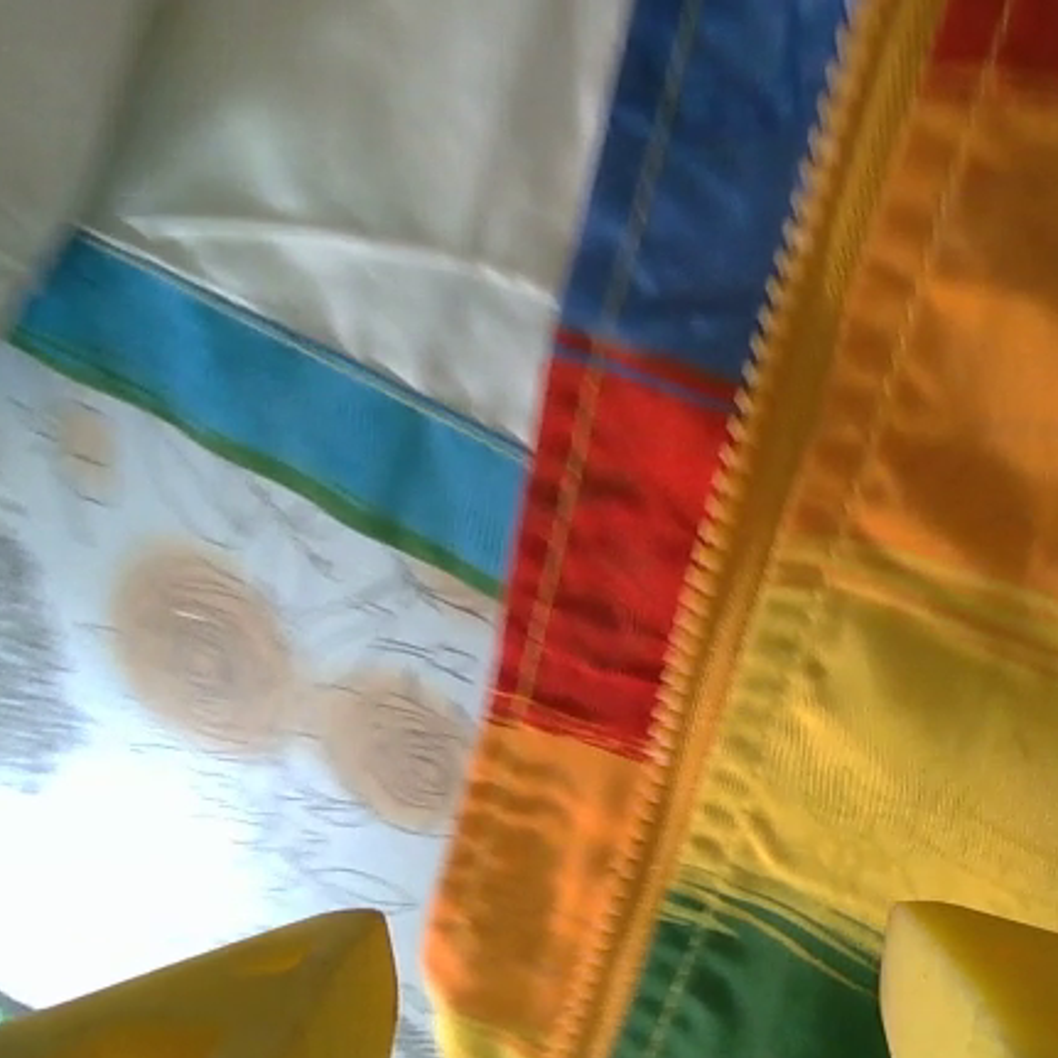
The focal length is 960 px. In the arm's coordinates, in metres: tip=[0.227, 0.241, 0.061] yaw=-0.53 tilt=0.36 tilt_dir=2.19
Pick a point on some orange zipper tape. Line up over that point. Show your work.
Orange zipper tape: pixel (757, 541)
Where the gripper would land: (740, 755)
Error right in the picture ≈ 0.002 m
Error up in the picture ≈ 0.031 m
Picture right, in the arm's axes = (cos(yaw), sin(yaw)) = (cos(-0.53), sin(-0.53)) = (0.863, -0.506)
Picture up, in the arm's axes = (-sin(yaw), cos(yaw)) = (0.506, 0.863)
Move = error right · picture right + error up · picture up = 0.002 · (0.863, -0.506) + 0.031 · (0.506, 0.863) = (0.017, 0.026) m
Goal = tip + move = (0.227, 0.241) + (0.017, 0.026) = (0.244, 0.267) m
Length of the move = √(0.017² + 0.026²) = 0.031 m
Lined up before the move (within 0.02 m)? 0.031 ≥ 0.02, so no
